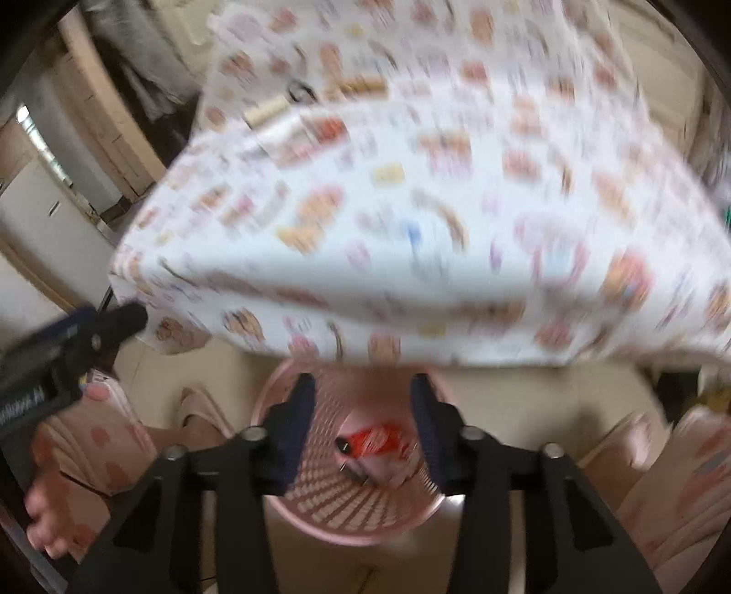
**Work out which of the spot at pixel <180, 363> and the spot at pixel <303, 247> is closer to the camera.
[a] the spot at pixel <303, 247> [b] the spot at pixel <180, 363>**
[a] the spot at pixel <303, 247>

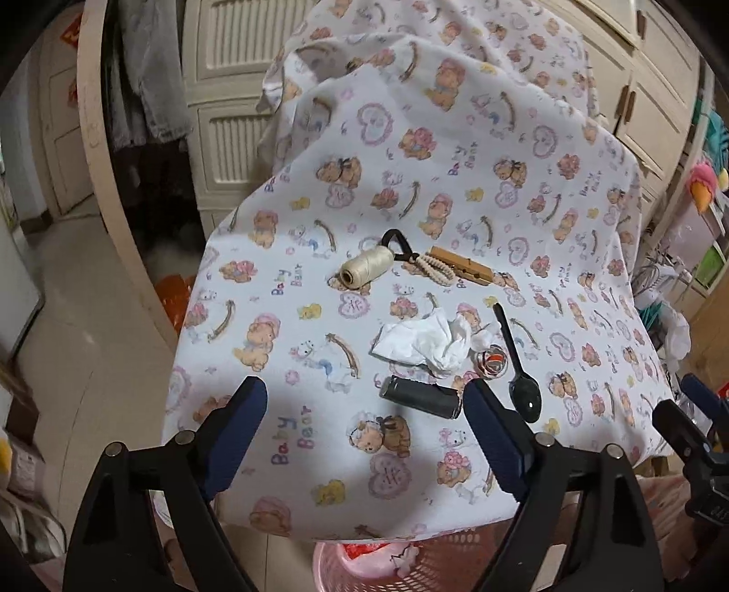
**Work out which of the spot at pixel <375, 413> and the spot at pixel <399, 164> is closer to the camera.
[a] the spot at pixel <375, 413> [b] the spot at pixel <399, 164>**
[a] the spot at pixel <375, 413>

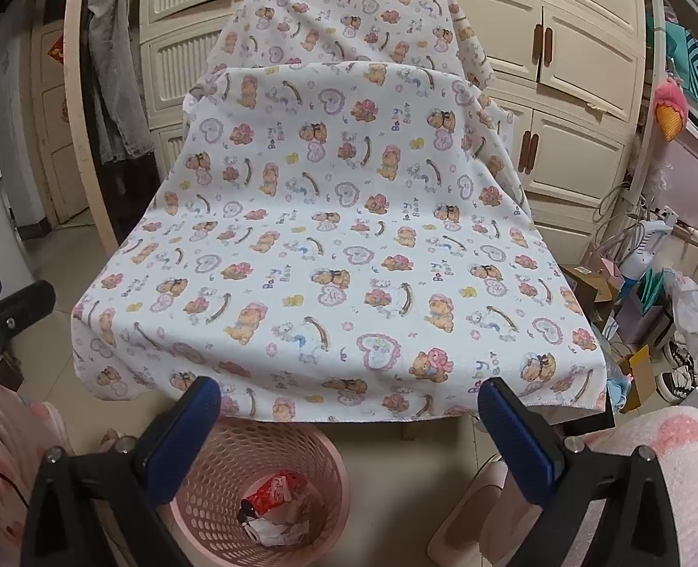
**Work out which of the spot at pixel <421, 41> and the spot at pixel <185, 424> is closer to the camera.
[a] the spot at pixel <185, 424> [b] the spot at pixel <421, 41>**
[a] the spot at pixel <185, 424>

